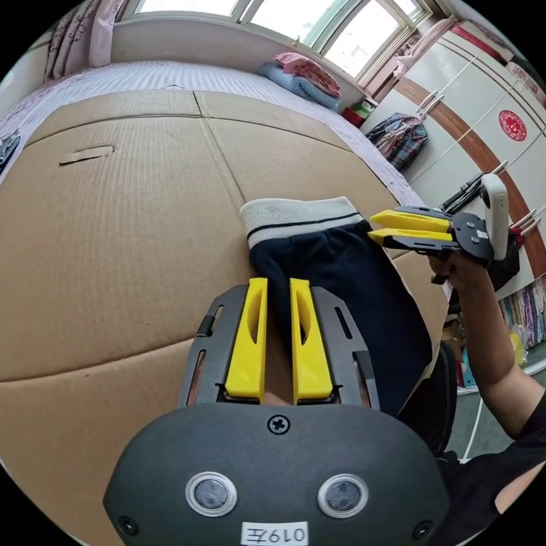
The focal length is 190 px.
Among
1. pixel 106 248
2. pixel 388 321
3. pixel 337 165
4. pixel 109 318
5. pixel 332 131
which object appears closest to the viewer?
pixel 109 318

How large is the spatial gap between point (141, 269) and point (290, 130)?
2.147 feet

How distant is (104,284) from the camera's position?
0.491ft

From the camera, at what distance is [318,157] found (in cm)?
52.0

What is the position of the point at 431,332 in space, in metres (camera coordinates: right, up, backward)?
(0.435, -0.157, -0.385)

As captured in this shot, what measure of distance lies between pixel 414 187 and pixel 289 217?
230.3 centimetres

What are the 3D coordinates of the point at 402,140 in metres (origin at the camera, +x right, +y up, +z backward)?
(1.397, 1.444, -1.437)

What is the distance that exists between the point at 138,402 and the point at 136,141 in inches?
16.69

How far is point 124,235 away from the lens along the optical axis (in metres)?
0.181

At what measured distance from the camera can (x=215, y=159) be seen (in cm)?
31.0

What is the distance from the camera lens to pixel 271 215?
0.226 m

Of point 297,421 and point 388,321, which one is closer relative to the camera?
point 297,421

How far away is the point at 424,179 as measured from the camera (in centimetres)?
151.7

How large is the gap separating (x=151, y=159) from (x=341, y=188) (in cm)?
45.3

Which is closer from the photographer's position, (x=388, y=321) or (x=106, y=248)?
(x=106, y=248)

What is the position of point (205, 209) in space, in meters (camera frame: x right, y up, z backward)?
(-0.095, 0.090, -0.247)

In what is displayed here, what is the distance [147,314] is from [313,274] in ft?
0.643

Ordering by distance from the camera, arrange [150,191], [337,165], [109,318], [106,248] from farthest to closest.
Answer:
1. [337,165]
2. [150,191]
3. [106,248]
4. [109,318]

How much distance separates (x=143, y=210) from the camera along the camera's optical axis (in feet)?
0.674

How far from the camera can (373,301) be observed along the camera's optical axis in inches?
10.78

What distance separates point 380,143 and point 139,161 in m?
2.362

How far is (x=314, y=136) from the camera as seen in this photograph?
61.7 cm

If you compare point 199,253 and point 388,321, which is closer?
point 199,253
